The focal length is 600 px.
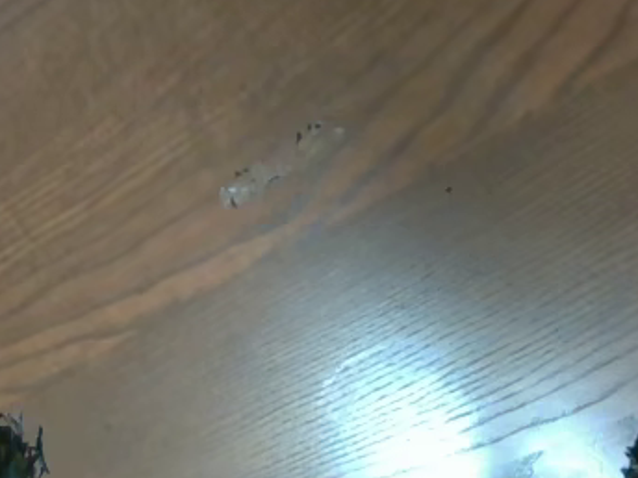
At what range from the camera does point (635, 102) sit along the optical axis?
0.306 metres

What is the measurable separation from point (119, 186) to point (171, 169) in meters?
0.036

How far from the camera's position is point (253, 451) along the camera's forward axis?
39.2 cm

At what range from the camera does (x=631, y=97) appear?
306mm

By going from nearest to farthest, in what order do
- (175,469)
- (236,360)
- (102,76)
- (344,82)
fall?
(344,82)
(102,76)
(236,360)
(175,469)

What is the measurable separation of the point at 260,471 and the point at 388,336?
13.1 centimetres

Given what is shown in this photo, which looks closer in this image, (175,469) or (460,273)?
(460,273)

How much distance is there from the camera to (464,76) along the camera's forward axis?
317 millimetres

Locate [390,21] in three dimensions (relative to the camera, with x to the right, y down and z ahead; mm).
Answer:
(37, -113, 317)

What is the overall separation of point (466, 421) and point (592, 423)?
0.072 metres

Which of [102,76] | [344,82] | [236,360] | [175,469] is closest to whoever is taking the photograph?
[344,82]

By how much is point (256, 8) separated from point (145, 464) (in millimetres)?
304

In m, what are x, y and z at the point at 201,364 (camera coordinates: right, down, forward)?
(-0.076, 0.080, 0.383)

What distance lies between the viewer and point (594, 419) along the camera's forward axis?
1.141ft

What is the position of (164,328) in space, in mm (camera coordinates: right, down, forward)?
(-99, 58, 382)

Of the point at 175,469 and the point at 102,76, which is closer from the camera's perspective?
the point at 102,76

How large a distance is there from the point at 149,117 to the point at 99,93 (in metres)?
0.033

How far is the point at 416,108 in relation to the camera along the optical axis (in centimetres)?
32.5

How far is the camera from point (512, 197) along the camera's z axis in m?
0.327

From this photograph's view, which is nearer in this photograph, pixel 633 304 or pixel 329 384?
pixel 633 304

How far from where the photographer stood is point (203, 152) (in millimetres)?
351

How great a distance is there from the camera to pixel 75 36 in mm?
348

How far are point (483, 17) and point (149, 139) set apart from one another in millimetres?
196
